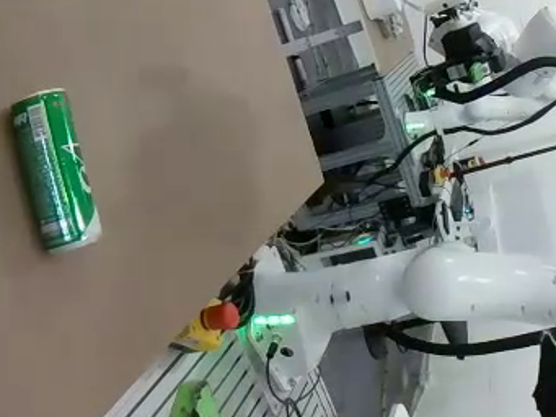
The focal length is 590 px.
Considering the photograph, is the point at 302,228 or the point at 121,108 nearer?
the point at 121,108

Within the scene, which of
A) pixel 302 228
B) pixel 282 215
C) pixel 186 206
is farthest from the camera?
pixel 302 228

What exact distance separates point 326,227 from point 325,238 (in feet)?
0.451

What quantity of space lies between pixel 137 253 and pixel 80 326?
119 mm

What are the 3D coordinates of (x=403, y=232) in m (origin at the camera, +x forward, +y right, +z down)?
(3.049, 0.656, 0.125)

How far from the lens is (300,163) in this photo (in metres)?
1.041

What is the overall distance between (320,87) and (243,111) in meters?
2.186

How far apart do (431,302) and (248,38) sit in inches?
20.25

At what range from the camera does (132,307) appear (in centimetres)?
58.2

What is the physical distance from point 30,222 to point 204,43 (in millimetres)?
428

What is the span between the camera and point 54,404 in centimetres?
45.9

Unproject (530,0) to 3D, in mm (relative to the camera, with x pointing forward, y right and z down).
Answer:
(3468, 1630, -1381)

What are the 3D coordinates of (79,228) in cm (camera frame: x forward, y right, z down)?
(47.7, -16.7, 1.7)

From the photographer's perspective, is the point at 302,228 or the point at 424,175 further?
the point at 302,228

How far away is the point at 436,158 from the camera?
2.666 m

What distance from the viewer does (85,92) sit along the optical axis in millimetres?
577

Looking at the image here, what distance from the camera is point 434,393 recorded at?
3957mm

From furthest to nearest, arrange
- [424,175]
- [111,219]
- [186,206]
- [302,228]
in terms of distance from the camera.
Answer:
[302,228] > [424,175] > [186,206] > [111,219]

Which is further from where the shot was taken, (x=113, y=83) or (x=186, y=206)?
(x=186, y=206)

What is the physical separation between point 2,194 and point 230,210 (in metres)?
0.377

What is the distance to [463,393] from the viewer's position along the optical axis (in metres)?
3.806

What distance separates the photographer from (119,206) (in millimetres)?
599

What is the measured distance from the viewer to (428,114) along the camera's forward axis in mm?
2548
